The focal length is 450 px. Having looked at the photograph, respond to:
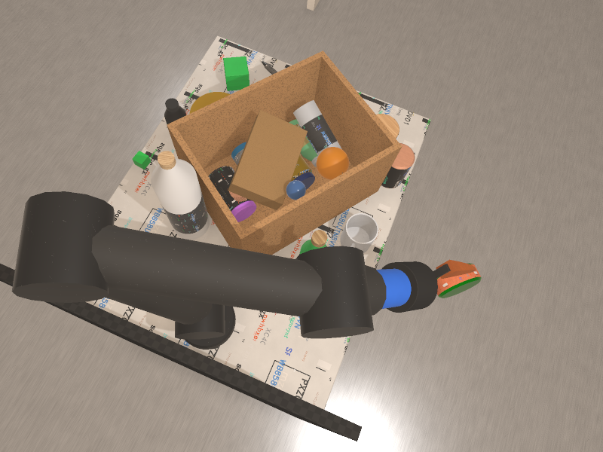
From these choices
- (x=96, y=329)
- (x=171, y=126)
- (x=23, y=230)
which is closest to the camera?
(x=23, y=230)

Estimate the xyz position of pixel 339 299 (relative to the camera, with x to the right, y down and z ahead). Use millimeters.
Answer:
(47, 90, 553)

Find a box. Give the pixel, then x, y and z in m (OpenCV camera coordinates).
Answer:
[268, 160], at (-0.072, -0.143, 0.985)

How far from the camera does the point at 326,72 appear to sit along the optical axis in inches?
41.57

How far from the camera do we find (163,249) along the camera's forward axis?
0.52m

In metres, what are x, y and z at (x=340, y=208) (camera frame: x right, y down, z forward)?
(0.094, -0.043, 1.093)

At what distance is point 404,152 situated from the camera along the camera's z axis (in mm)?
1091

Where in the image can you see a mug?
[359,232]

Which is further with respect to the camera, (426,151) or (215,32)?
(215,32)

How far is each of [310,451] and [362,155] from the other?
3.633 ft

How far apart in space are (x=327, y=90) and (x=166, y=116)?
1.283 ft

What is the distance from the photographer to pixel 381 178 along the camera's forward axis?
1.09m

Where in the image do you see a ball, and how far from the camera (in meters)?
(295,190), 0.954 meters

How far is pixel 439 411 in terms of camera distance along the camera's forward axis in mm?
1694

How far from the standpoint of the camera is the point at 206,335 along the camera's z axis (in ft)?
2.86

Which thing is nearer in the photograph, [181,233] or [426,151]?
[181,233]

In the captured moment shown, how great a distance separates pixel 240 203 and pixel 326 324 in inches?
21.92

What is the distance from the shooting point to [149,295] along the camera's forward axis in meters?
0.65

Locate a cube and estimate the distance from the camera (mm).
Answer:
[236, 73], 1196 mm

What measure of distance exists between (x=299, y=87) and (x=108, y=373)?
1258 millimetres

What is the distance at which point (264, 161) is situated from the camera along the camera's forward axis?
98.1 centimetres
